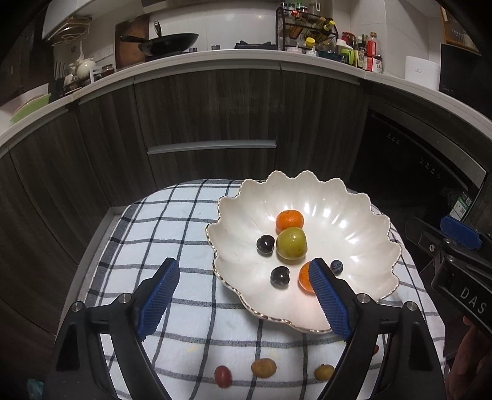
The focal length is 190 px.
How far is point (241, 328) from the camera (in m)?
0.205
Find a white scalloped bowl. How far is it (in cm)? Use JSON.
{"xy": [342, 230], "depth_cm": 30.5}
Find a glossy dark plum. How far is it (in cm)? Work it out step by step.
Position in the image: (265, 243)
Endpoints: (263, 254), (267, 234)
Span in the image = √((267 − 263)² + (254 − 234)²) = 20 px
Physical span ≈ 2.9 cm
Distance from the camera = focal length × physical span ÷ span in the image = 190 × 2.9 ÷ 20 = 27.6 cm
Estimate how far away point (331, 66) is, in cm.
51.6
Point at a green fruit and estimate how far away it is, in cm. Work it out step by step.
Position in the image: (291, 241)
Endpoints: (291, 227), (291, 259)
Span in the image = 259 − 227 = 32 px
Physical span ≈ 4.6 cm
Distance from the camera = focal length × physical span ÷ span in the image = 190 × 4.6 ÷ 32 = 27.3 cm
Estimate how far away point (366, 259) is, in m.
0.248
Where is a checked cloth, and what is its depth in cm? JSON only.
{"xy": [205, 330], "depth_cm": 20.1}
